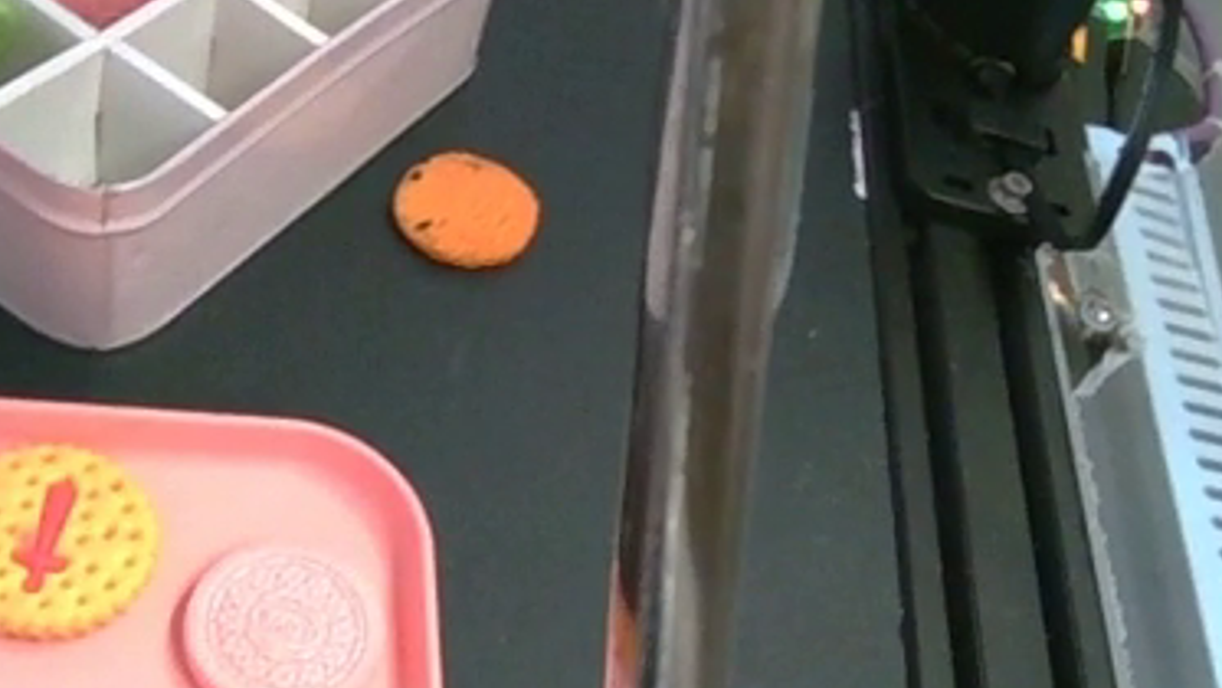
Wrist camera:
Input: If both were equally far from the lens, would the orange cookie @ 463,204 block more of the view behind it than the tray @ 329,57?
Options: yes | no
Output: no
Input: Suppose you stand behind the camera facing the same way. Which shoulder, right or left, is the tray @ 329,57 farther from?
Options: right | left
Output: right
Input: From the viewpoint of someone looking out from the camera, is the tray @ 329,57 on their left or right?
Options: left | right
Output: left
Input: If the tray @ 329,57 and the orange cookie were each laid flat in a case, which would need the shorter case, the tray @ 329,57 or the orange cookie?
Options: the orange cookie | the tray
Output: the orange cookie
